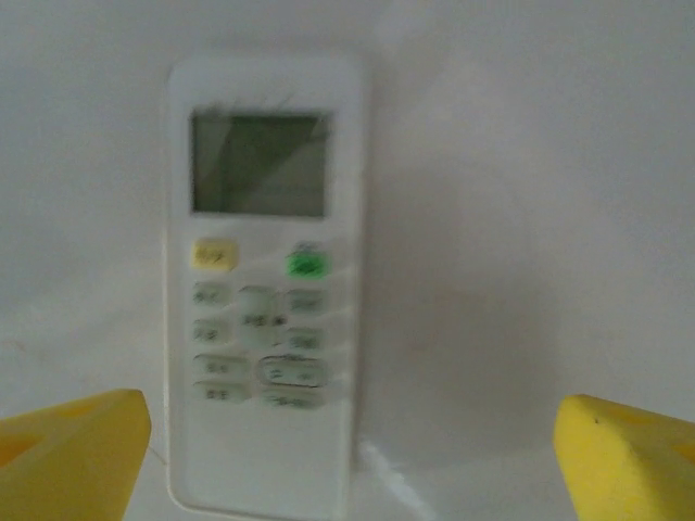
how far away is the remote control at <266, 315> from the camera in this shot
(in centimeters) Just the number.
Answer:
11.9
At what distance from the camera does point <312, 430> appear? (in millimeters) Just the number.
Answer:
123
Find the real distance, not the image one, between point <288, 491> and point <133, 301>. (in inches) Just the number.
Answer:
3.0
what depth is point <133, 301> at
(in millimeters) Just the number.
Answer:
138
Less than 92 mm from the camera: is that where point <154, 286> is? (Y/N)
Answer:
N.
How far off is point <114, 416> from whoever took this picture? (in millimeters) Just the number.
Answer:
82
